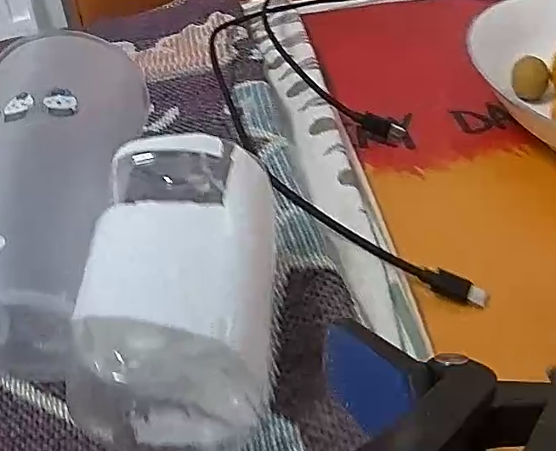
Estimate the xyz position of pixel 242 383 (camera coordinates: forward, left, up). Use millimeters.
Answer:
(173, 9, -44)

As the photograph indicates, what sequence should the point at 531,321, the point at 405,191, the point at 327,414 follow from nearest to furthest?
the point at 327,414 → the point at 531,321 → the point at 405,191

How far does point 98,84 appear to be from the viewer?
0.260 meters

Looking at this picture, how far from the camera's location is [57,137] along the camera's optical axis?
9.26 inches

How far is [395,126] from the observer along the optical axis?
0.332 metres

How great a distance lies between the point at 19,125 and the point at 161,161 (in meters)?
0.070

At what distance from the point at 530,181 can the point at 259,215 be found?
16.7 cm

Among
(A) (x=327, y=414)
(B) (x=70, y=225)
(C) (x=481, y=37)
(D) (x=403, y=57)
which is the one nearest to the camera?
(A) (x=327, y=414)

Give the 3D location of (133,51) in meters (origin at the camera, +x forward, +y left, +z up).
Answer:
(0.430, 0.100, 0.124)

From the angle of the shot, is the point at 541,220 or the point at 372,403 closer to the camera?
the point at 372,403

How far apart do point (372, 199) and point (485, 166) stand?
0.224 feet

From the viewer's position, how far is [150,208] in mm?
197

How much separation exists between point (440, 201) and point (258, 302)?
0.467 feet

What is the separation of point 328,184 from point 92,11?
0.439 metres

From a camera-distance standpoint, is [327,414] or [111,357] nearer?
[111,357]

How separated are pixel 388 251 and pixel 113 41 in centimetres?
30.6

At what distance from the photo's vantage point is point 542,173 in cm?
30.5

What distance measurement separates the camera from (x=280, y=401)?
0.202m

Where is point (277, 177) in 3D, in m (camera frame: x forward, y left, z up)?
(0.284, 0.000, 0.022)

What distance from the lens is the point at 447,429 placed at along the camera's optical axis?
3.05 inches

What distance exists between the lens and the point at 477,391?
0.287 feet

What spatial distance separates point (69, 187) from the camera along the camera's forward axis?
225 mm
